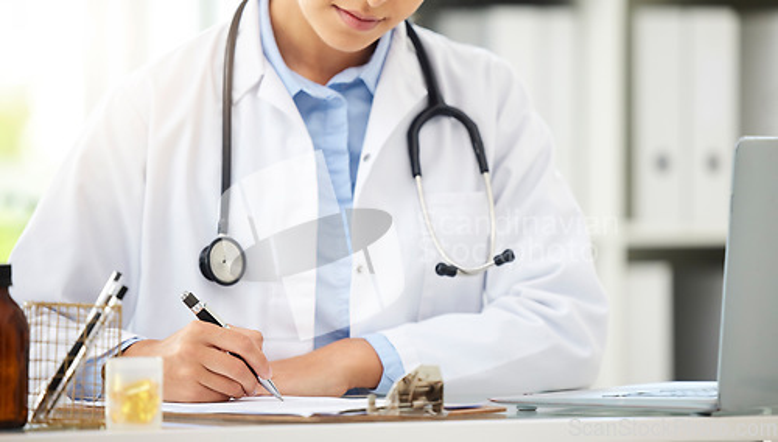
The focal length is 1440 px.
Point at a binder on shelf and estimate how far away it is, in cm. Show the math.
Location: (711, 112)
Endpoints: (710, 229), (716, 7)
Apparent span = sqrt((716 - 710)^2 + (229 - 7)^2) = 222 px
Real span ≈ 35.4 cm
Distance from the camera = focal length * real span / apparent span = 1440 * 35.4 / 222 = 229.6 cm
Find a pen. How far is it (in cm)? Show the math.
Location: (220, 322)
Endpoints: (185, 291), (280, 399)
Apparent span = sqrt((280 - 185)^2 + (399 - 291)^2) = 144 px
Real span ≈ 13.5 cm
Distance from the camera = focal length * real span / apparent span = 1440 * 13.5 / 144 = 135.0 cm
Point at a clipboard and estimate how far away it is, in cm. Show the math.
Location: (391, 410)
Endpoints: (164, 419), (503, 406)
Apparent span = sqrt((503 - 164)^2 + (419 - 406)^2) = 339 px
Real span ≈ 28.3 cm
Distance from the camera = focal length * real span / apparent span = 1440 * 28.3 / 339 = 120.2 cm
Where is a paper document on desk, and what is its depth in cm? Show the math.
Location: (271, 406)
Endpoints: (162, 408), (380, 403)
Apparent span = sqrt((380 - 162)^2 + (408 - 403)^2) = 218 px
Real span ≈ 19.0 cm
Distance from the camera = focal length * real span / apparent span = 1440 * 19.0 / 218 = 125.5 cm
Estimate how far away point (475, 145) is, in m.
1.749
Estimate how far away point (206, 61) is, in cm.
173.3
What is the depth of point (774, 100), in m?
2.349
